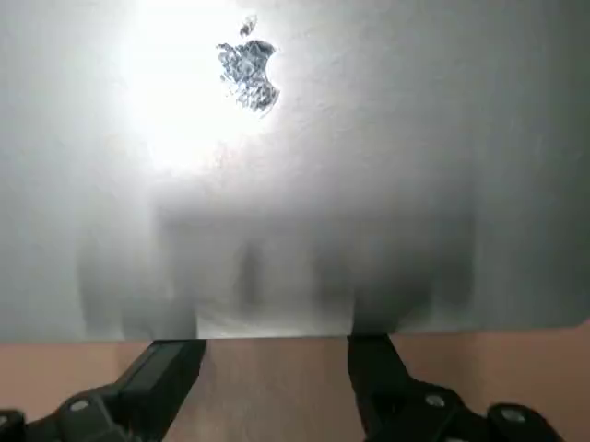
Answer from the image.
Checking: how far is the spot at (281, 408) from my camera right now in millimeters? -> approximately 154 mm
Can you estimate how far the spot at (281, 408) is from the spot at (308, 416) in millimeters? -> approximately 12 mm
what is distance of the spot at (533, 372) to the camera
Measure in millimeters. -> approximately 159 mm
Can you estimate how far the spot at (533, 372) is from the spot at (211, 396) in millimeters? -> approximately 144 mm
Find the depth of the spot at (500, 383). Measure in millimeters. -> approximately 159 mm
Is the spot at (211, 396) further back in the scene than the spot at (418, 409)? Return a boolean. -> true
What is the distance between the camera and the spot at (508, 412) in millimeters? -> approximately 86 mm
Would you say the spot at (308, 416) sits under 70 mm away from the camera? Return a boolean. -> false
